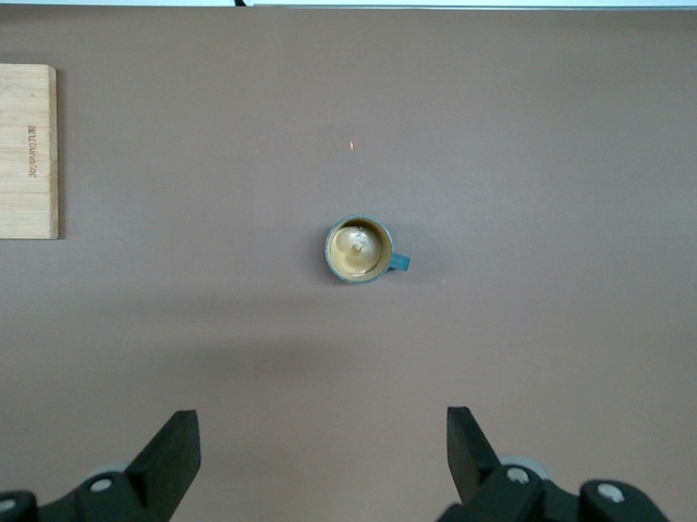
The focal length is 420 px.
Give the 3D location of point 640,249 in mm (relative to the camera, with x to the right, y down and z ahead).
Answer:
(416, -19, 599)

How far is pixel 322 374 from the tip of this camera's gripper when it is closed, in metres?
0.452

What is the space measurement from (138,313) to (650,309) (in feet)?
2.414

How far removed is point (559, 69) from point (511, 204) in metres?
0.203

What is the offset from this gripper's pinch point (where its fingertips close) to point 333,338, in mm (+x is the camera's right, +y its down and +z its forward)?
(-14, 49, 438)

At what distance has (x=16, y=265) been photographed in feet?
1.951

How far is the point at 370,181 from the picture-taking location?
594mm

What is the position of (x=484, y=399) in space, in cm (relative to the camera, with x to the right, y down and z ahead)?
(19.2, 19.8, 60.6)

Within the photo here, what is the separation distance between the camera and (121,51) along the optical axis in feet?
1.923

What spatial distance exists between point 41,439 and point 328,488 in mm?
421

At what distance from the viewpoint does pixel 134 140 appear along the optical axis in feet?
1.937

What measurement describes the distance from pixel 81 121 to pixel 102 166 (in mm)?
71

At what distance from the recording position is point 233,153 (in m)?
0.592

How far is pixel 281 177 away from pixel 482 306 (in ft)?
1.112

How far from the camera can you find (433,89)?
590 mm

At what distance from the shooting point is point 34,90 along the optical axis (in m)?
0.571

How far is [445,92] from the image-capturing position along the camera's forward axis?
1.936ft

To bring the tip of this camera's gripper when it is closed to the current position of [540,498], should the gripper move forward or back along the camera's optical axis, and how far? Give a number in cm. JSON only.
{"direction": "back", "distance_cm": 6.6}

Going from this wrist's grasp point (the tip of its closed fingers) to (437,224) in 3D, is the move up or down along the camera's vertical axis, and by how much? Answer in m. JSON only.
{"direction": "up", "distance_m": 0.114}

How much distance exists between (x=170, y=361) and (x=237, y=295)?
13.7 cm

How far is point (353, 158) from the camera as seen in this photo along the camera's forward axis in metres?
0.593

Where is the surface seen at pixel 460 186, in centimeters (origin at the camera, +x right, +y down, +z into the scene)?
(15.4, -10.8, 59.5)
